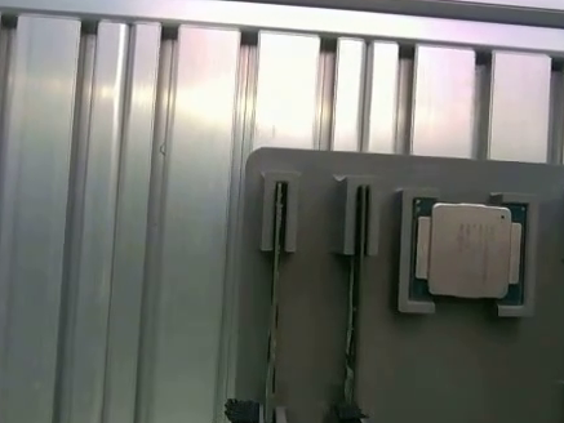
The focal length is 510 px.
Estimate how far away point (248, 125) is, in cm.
25.6
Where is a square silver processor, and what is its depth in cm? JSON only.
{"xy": [470, 243], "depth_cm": 23.3}
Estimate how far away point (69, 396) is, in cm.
24.6
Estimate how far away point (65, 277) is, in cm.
24.8
